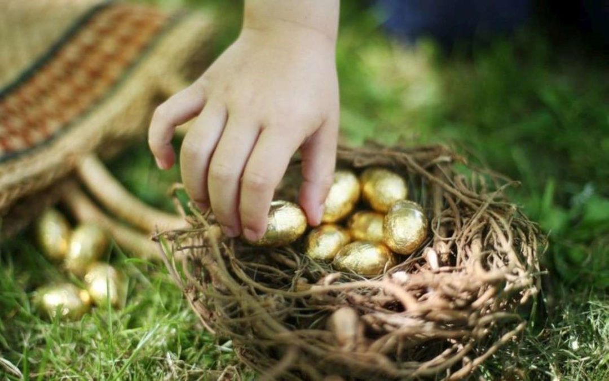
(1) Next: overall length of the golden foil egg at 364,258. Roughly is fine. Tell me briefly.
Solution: Best guess, 3 cm.
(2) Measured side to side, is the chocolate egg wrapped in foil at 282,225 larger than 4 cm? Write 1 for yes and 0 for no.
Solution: 0
